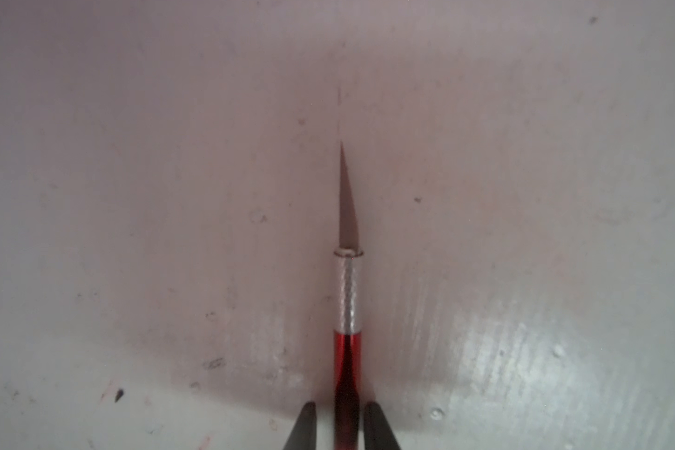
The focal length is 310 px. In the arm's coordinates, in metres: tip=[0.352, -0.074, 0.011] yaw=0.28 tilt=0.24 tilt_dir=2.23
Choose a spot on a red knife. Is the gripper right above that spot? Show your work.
Red knife: pixel (347, 359)
Going straight down, the gripper lands at: (339, 422)
Gap right in the image ~ 0.003 m
Gap up in the image ~ 0.021 m
Image right, in the arm's axes = (cos(yaw), sin(yaw)) = (cos(0.28), sin(0.28)) = (0.961, 0.276)
Image up, in the arm's axes = (-sin(yaw), cos(yaw)) = (-0.276, 0.961)
Move = gap right * image right + gap up * image up = 0.003 * (0.961, 0.276) + 0.021 * (-0.276, 0.961) = (-0.003, 0.021) m
Target = tip + move = (0.352, -0.074) + (-0.003, 0.021) = (0.349, -0.053) m
Length of the move = sqrt((-0.003)**2 + 0.021**2) = 0.021 m
Lined up (within 0.02 m)? 0.021 >= 0.02, so no
